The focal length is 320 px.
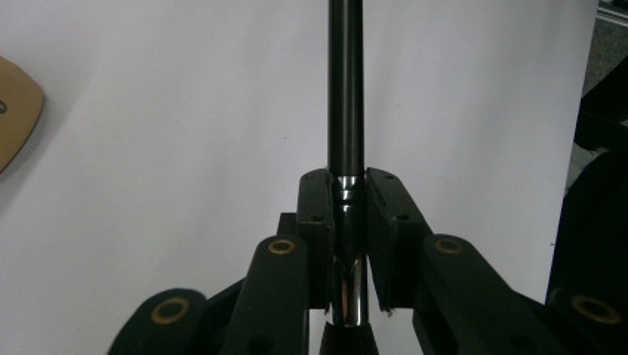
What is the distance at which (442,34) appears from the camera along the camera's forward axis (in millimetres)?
220

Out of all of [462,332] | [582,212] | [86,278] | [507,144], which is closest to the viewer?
[462,332]

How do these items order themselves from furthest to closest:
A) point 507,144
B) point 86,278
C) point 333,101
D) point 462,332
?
point 507,144 → point 86,278 → point 333,101 → point 462,332

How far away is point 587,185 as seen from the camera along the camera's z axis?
11.97 inches

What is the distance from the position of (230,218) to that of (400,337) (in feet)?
0.370

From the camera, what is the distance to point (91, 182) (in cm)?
18.8

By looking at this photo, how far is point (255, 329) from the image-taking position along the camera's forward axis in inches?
1.91

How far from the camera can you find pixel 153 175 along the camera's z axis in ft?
0.622

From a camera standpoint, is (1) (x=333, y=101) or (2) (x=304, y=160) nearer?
(1) (x=333, y=101)

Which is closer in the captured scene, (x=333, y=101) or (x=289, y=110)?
(x=333, y=101)

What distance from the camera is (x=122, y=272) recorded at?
0.174m

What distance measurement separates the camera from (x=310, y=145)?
0.645ft

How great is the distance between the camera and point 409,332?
16.9cm

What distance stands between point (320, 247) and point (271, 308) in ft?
0.071

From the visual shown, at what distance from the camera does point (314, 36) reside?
218 millimetres

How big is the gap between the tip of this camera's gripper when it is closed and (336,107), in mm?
35

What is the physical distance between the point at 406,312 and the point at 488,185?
0.089 m

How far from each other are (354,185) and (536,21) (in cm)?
22.8

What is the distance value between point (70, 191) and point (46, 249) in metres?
0.034

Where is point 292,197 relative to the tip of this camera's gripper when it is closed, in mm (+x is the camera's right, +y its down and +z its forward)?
(-22, 4, 74)

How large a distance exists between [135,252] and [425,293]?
166 millimetres

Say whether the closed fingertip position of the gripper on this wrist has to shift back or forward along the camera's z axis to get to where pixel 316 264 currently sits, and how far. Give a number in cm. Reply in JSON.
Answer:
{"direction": "back", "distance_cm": 4.2}

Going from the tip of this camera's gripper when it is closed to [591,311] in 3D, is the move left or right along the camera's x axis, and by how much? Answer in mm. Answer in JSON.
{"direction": "right", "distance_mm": 37}

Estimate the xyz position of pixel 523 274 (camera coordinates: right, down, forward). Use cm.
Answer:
(11.7, 5.4, 17.9)

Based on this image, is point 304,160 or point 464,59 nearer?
point 304,160

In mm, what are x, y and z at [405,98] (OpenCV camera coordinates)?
(58, -51, 207)

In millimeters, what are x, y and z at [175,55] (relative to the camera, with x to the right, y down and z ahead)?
(-92, -81, 212)
